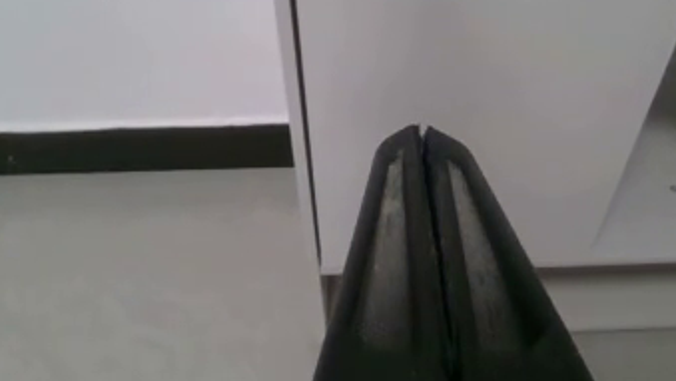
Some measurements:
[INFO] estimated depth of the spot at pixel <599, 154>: 0.384 metres
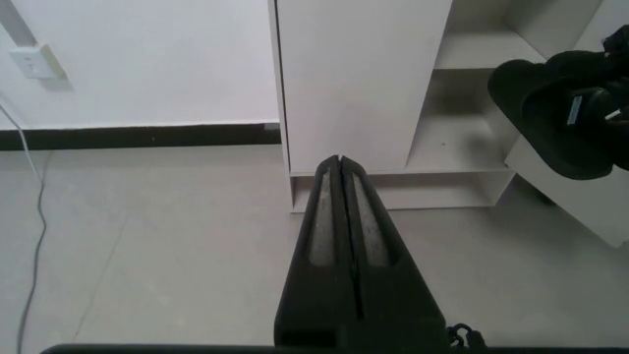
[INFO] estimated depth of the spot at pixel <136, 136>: 0.714 metres
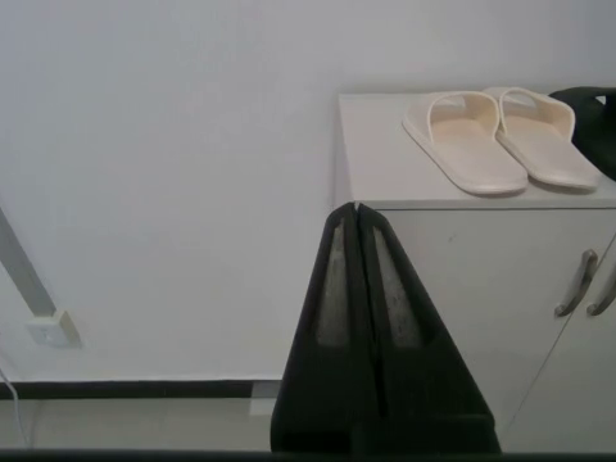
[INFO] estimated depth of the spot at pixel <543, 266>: 0.337 metres
